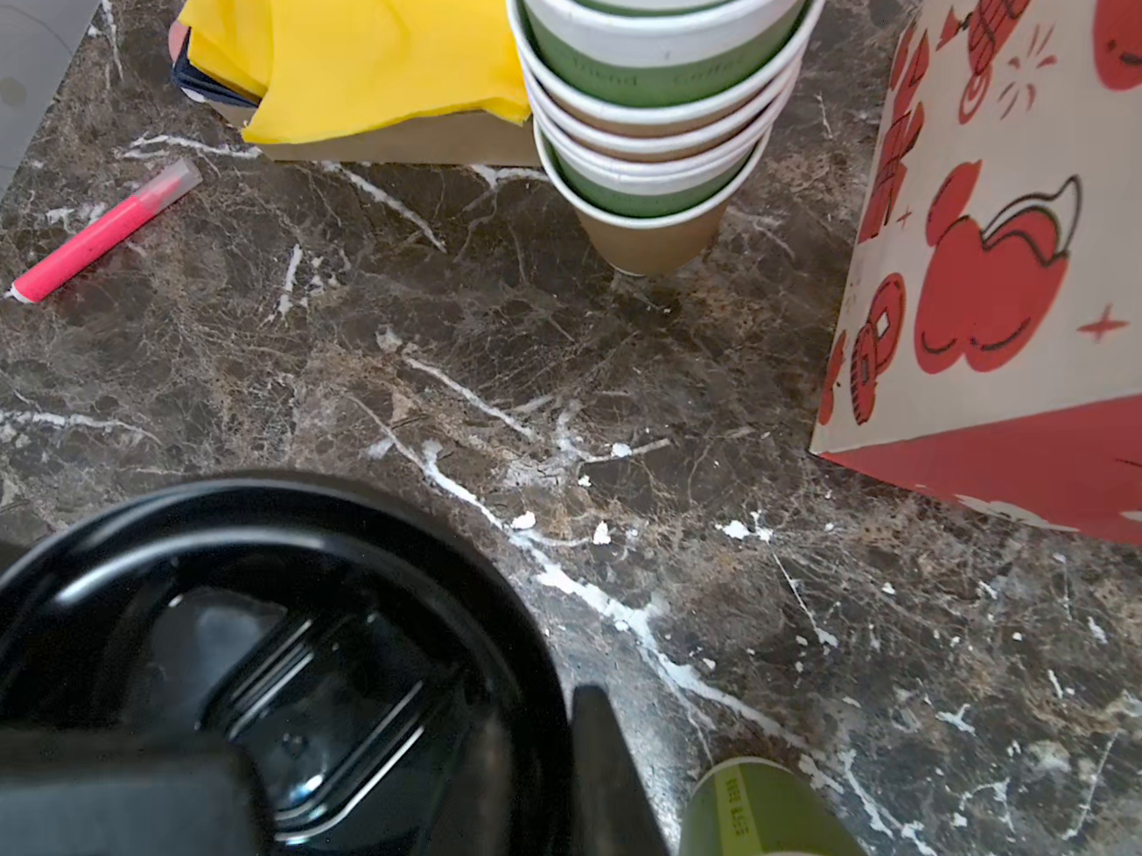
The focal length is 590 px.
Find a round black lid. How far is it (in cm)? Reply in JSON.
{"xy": [296, 683], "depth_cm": 9.8}
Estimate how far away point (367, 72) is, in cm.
28.7
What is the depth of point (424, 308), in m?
0.323
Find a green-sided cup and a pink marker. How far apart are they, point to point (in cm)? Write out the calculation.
Green-sided cup: at (767, 829), depth ≈ 18.3 cm
Pink marker: at (103, 233), depth ≈ 35.5 cm
Offset across the image ≈ 39.8 cm
Depth offset = 35.5 - 18.3 = 17.2 cm
Distance = sqrt(offset across the image^2 + depth offset^2) = sqrt(39.8^2 + 17.2^2) = 43.4 cm
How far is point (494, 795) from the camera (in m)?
0.071
